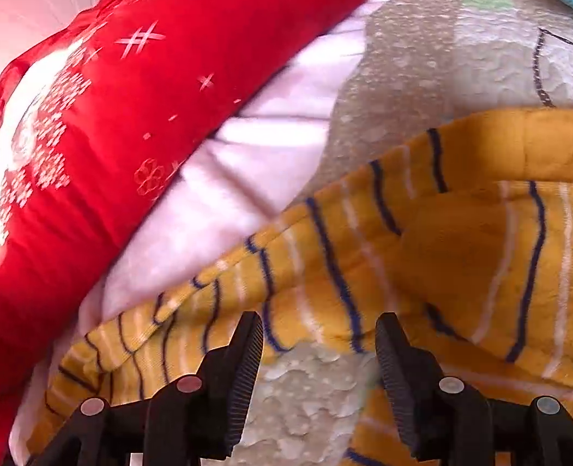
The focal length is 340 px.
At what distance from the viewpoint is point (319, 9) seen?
322 mm

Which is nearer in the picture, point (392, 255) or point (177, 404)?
point (177, 404)

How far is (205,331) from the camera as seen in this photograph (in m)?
0.20

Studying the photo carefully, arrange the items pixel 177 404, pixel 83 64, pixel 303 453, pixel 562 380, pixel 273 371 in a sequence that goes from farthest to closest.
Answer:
pixel 83 64, pixel 273 371, pixel 303 453, pixel 562 380, pixel 177 404

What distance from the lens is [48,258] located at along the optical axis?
243 millimetres

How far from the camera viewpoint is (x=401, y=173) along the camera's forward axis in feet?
0.64

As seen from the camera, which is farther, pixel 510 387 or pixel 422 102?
pixel 422 102

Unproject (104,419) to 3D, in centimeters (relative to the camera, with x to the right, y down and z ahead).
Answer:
(-4.7, 4.6, 6.5)

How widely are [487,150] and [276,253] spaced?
0.488 ft

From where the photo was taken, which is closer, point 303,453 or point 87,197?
point 303,453

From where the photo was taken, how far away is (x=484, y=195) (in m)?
0.17

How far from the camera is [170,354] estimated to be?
0.20m

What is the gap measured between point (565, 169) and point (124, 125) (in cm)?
33.2

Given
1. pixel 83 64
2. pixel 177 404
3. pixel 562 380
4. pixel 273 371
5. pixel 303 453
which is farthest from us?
pixel 83 64

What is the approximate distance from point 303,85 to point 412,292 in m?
0.27

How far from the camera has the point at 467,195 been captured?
0.17 meters

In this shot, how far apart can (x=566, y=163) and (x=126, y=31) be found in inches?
14.35

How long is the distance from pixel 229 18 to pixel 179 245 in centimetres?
21.3

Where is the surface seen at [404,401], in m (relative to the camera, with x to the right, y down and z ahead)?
(0.030, 0.045, 0.076)

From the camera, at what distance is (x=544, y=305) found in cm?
12.7

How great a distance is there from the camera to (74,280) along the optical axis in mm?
269

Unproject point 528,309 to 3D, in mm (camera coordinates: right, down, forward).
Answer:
(118, 38, 130)

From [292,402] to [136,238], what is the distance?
0.23 meters
